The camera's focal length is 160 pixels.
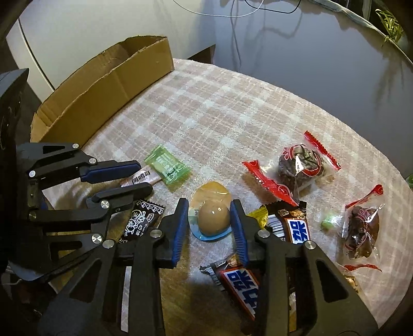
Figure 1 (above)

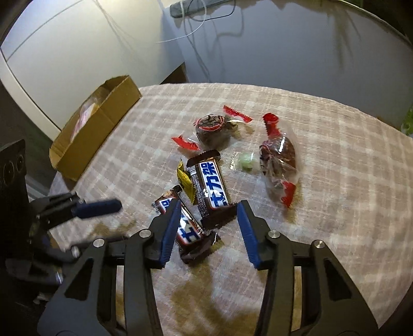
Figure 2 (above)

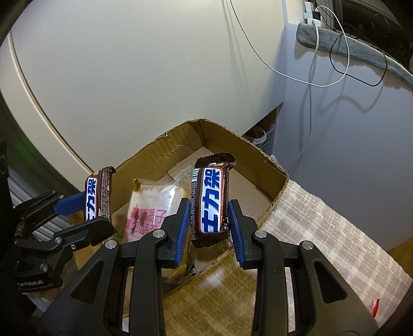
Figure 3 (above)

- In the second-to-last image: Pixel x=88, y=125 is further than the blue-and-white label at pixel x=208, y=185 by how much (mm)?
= 86
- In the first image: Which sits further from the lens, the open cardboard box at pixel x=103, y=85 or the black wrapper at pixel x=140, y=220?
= open cardboard box
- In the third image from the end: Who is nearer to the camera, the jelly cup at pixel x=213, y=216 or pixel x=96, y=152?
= jelly cup at pixel x=213, y=216
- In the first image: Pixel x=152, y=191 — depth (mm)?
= 140
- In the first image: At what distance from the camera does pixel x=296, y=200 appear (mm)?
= 106
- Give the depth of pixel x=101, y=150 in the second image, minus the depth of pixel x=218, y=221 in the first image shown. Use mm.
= 158
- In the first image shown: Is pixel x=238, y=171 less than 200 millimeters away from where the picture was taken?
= yes
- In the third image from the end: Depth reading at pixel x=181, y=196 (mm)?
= 135
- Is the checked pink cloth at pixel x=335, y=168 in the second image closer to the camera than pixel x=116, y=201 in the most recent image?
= yes
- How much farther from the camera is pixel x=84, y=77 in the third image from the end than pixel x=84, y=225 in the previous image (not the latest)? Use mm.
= 35
